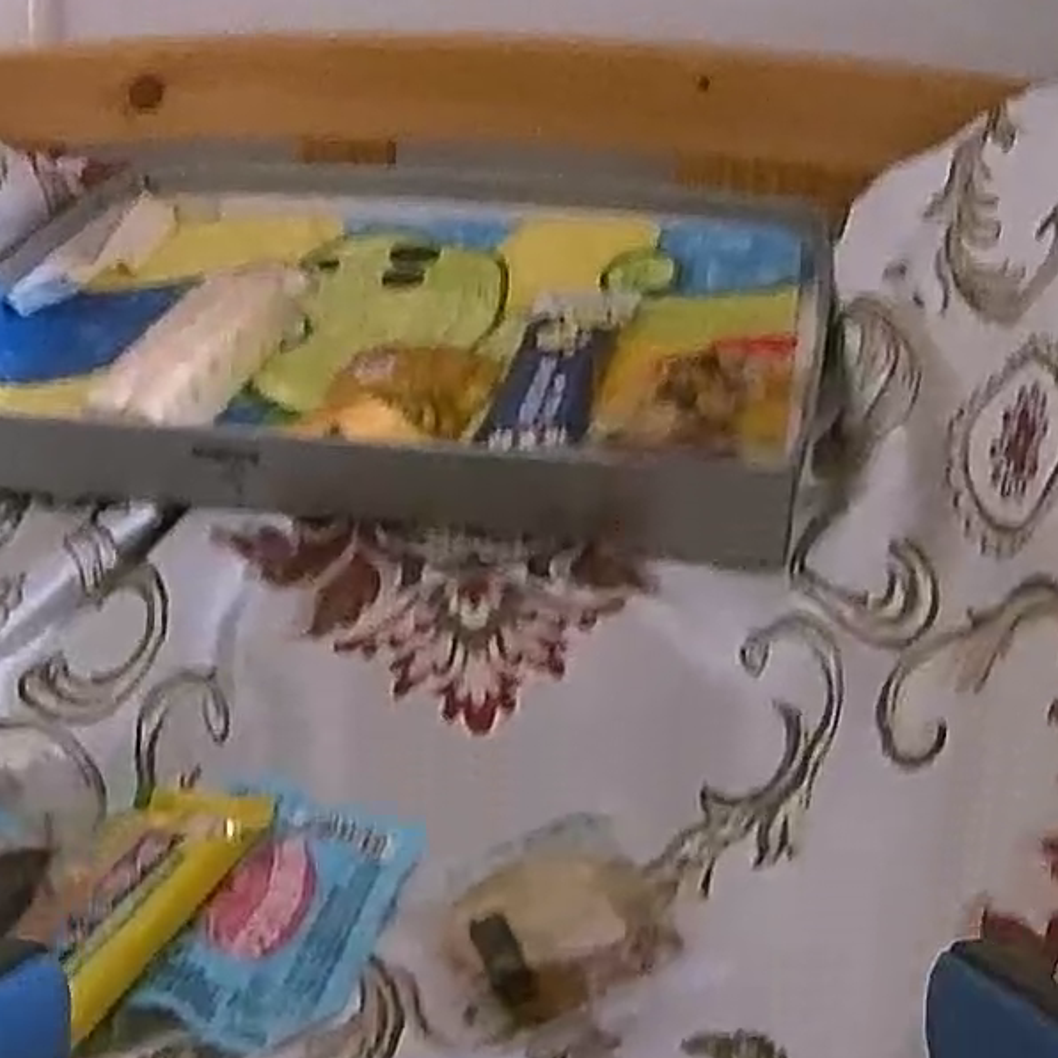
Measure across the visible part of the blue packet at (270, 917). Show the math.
Real size ≈ 4.2 cm
Opposite edges: (217, 891), (362, 963)
Size in pixels = √((362 - 217)² + (963 - 891)²) = 162 px
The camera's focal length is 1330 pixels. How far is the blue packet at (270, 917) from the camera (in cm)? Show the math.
Depth = focal length · real size / size in pixels = 1330 · 4.2 / 162 = 34.5 cm
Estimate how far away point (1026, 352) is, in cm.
39.6
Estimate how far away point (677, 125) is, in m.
0.594
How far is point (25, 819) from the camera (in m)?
0.355
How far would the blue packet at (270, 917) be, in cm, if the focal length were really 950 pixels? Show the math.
Depth = focal length · real size / size in pixels = 950 · 4.2 / 162 = 24.6 cm
